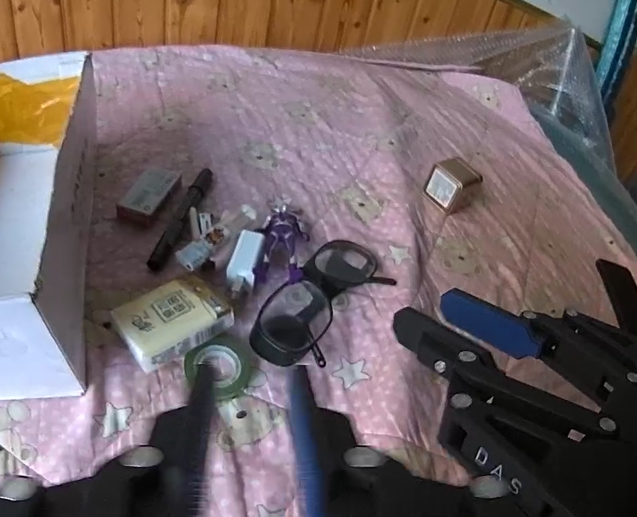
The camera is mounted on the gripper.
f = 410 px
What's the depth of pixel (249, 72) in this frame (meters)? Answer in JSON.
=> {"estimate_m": 0.604}
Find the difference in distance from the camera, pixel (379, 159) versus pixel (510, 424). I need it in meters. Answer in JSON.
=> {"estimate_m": 0.383}
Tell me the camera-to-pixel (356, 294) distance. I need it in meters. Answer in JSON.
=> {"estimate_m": 0.362}
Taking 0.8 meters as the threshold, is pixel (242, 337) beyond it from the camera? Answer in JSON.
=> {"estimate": false}
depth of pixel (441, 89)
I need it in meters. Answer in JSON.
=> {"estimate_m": 0.733}
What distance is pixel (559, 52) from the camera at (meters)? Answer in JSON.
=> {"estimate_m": 0.778}
